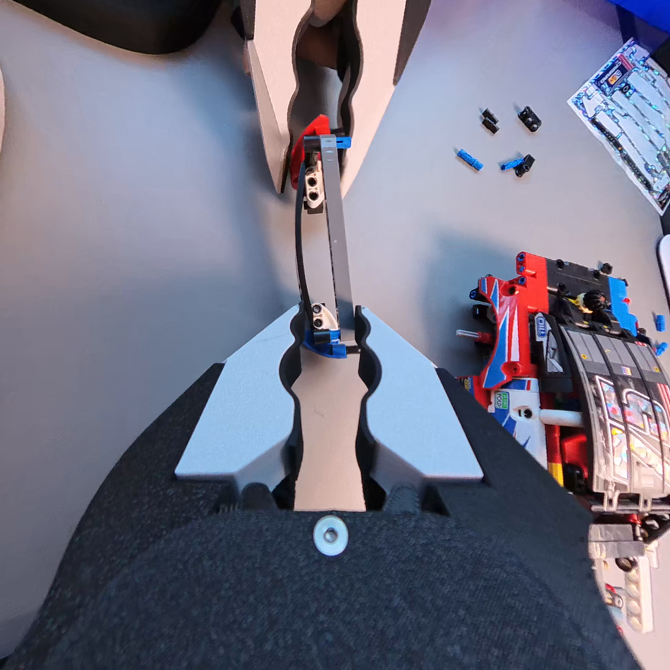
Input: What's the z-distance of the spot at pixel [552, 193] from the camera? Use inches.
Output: 10.7
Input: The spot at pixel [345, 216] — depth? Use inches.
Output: 8.0
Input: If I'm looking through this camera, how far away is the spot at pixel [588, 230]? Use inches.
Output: 10.8
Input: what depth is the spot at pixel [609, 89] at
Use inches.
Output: 13.0
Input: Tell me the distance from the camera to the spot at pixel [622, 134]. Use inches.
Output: 12.5
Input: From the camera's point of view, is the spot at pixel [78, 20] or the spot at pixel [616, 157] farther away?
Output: spot at pixel [616, 157]
